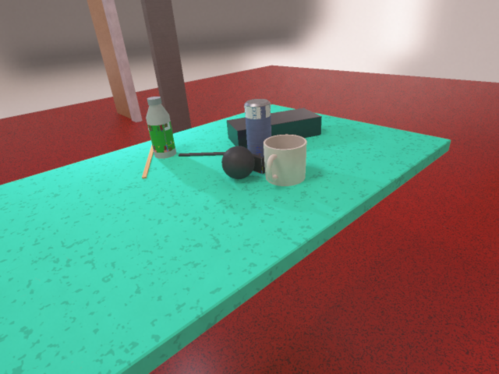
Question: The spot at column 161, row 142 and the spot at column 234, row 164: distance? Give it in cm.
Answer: 23.9

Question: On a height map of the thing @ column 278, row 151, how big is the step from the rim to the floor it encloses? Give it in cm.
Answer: 7.1

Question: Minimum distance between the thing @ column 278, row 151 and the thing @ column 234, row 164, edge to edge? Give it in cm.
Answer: 2.0

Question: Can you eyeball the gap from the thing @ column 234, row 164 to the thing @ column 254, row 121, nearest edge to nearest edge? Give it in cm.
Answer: 2.7

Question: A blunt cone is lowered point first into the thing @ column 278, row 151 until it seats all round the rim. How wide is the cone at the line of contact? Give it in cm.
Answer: 7.5

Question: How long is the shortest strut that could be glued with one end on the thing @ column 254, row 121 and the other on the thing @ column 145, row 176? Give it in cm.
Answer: 22.2

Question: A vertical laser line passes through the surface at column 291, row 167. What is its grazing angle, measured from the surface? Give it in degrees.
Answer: 1

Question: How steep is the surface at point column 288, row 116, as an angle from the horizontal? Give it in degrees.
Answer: 0

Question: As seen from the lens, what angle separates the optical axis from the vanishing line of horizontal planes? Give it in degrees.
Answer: 28

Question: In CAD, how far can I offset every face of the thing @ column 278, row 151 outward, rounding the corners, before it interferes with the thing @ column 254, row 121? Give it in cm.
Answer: 2.8

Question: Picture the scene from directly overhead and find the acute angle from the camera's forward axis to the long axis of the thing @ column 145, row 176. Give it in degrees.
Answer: 8

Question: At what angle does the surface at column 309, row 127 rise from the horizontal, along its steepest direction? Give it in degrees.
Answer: 90

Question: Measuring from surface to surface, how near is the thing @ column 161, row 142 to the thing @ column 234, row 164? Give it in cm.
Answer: 18.3

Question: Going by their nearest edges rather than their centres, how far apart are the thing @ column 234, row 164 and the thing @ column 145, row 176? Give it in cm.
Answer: 16.9

